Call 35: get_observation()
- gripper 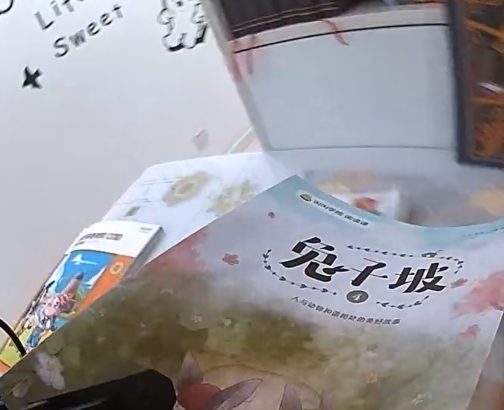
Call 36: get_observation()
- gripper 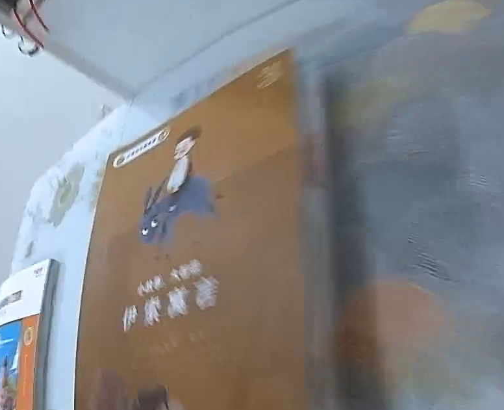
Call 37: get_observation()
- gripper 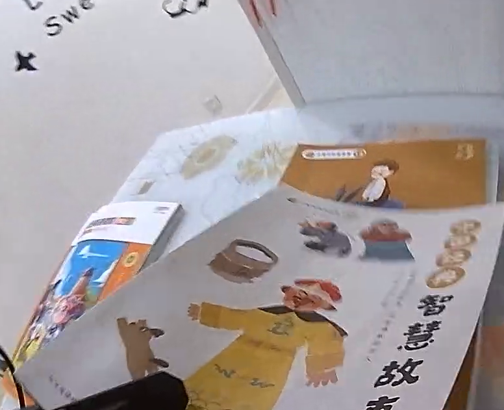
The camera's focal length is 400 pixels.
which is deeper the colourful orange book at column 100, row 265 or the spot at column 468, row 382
the colourful orange book at column 100, row 265
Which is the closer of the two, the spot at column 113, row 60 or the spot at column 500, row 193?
the spot at column 500, row 193
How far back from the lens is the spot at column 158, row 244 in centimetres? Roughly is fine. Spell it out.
forty-four centimetres
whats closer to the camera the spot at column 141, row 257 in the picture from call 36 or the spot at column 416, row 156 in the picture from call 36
the spot at column 416, row 156 in the picture from call 36
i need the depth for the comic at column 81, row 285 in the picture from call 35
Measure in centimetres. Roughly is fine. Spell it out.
fifty-one centimetres
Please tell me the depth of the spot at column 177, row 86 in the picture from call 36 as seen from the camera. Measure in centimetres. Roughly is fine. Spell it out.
thirty-nine centimetres
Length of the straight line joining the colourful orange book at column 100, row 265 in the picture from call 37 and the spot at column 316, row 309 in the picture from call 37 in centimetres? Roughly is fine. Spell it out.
thirty-five centimetres
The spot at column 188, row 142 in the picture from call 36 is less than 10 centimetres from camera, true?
no
